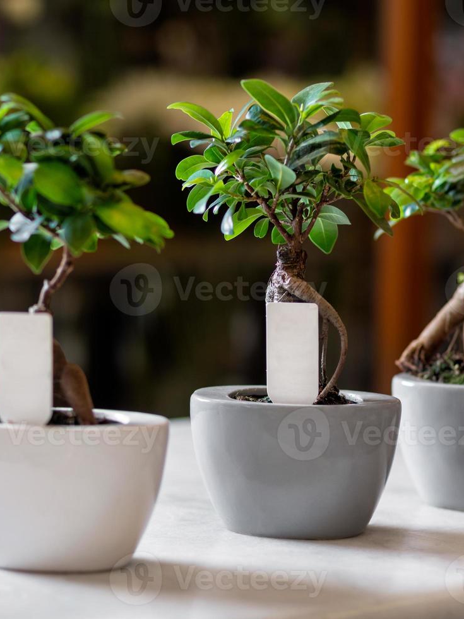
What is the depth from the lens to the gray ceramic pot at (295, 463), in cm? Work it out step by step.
Opposite edges: (192, 443), (397, 443)
Actual size parallel to the image plane ≈ 12.4 cm
Size in pixels = 397 - 192 = 205 px
Focal length ≈ 1900 px
Depth = focal length * actual size / size in pixels = 1900 * 12.4 / 205 = 114.9 cm
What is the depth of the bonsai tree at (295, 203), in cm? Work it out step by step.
Opposite edges: (169, 105), (344, 361)
Actual size parallel to the image plane ≈ 19.2 cm
Size in pixels = sqrt((344 - 169)^2 + (361 - 105)^2) = 310 px
Depth = focal length * actual size / size in pixels = 1900 * 19.2 / 310 = 117.7 cm
